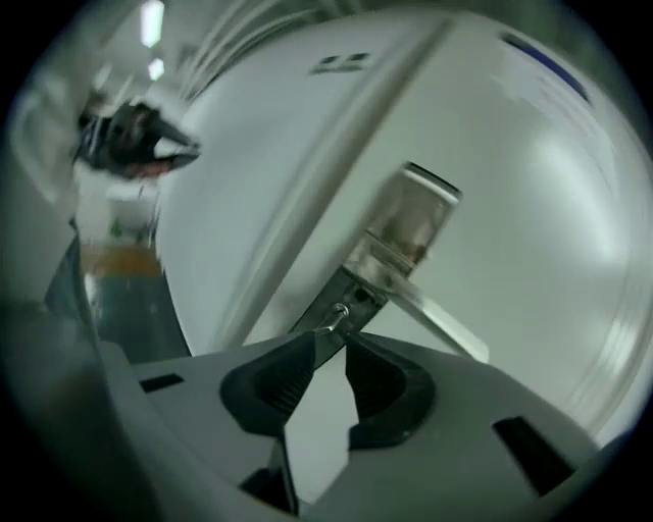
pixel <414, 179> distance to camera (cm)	15
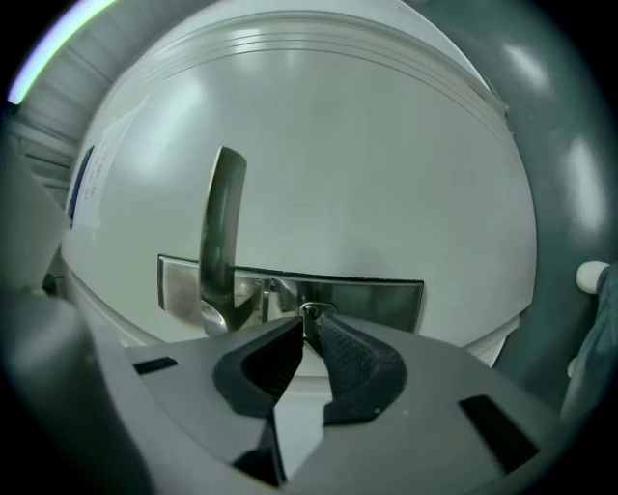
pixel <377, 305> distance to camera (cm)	14
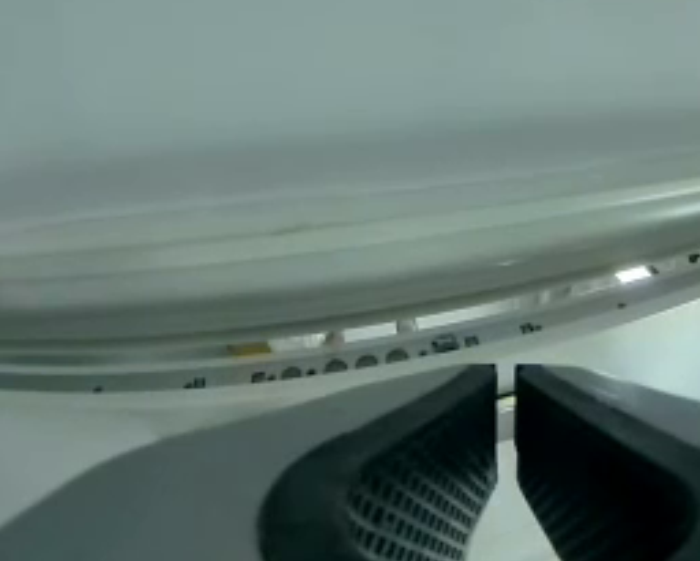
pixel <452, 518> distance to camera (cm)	11
